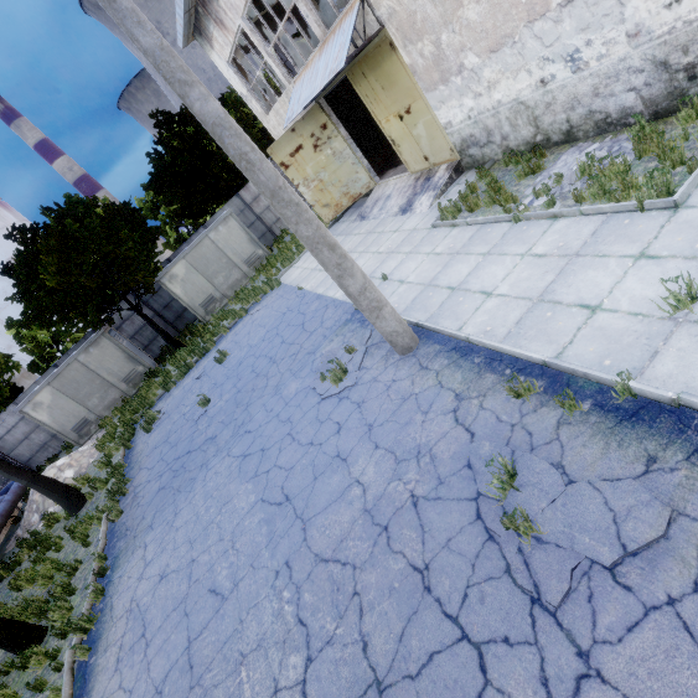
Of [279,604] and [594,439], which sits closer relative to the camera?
[594,439]

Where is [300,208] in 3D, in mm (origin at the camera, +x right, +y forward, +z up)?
(-724, 6037, 2137)

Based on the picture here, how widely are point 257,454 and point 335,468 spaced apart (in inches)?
105

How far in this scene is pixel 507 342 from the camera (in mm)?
5880

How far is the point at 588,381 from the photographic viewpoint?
457 centimetres

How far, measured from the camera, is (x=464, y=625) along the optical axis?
3.74m

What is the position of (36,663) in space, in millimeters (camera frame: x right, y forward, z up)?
(-6536, 8660, -6601)

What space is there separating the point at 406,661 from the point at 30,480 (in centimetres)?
1455

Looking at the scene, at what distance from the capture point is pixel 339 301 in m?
11.6

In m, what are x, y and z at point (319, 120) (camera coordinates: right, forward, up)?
(-1.15, 15.62, 9.04)

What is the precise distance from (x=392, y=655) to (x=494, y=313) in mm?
4903

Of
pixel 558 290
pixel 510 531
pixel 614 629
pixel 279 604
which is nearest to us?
pixel 614 629

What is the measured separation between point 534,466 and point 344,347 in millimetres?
5113

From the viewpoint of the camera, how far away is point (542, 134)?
9261mm

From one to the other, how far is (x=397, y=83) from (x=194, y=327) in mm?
16277

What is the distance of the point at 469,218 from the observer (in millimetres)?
9321

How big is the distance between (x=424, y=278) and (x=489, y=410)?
179 inches

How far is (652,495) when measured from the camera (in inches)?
131

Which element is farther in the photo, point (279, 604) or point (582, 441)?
point (279, 604)

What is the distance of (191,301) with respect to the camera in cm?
2185

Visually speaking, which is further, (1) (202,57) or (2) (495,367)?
(1) (202,57)

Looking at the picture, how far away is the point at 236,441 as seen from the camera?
9673mm

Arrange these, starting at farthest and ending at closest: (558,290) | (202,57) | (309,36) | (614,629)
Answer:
1. (202,57)
2. (309,36)
3. (558,290)
4. (614,629)
